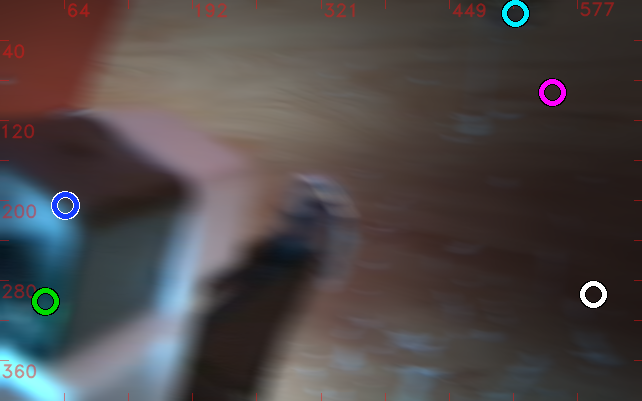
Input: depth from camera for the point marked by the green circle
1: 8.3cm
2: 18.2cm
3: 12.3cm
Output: 1: 8.3cm
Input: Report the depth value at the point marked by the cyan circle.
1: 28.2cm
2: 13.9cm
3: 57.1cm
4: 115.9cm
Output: 1: 28.2cm
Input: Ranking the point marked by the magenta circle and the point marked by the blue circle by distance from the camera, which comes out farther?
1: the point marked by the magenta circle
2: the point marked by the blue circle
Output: 1: the point marked by the magenta circle
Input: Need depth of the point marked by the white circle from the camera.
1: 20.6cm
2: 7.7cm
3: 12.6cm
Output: 1: 20.6cm
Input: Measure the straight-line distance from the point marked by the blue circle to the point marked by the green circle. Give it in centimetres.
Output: 1.6cm
